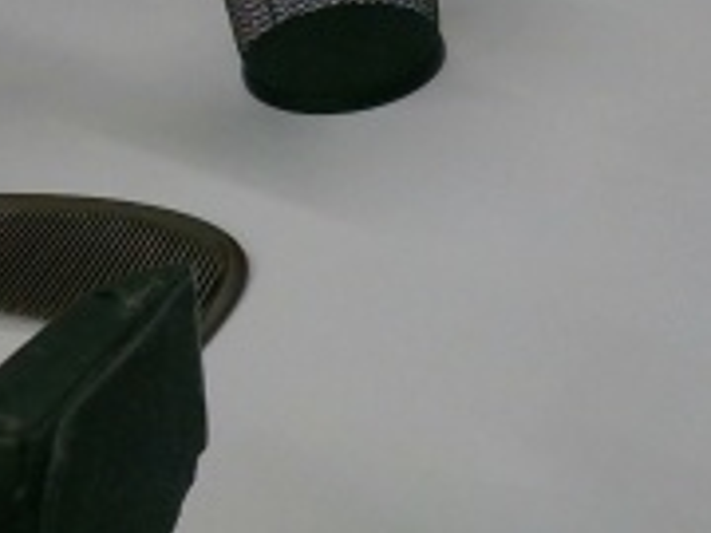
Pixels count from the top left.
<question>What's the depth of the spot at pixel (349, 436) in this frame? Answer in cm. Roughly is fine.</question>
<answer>21 cm.</answer>
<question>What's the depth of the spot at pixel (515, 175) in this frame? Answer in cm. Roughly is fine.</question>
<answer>28 cm.</answer>
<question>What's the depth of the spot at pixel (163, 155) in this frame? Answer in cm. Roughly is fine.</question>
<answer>32 cm.</answer>
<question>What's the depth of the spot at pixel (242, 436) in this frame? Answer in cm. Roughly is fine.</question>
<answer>22 cm.</answer>
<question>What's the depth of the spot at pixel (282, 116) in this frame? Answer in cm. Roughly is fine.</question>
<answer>33 cm.</answer>
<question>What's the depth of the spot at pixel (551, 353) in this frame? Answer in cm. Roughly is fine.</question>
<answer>22 cm.</answer>
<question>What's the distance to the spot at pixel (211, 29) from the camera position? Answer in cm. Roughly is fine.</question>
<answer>40 cm.</answer>
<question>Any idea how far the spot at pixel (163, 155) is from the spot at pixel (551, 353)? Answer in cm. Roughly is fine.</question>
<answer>17 cm.</answer>
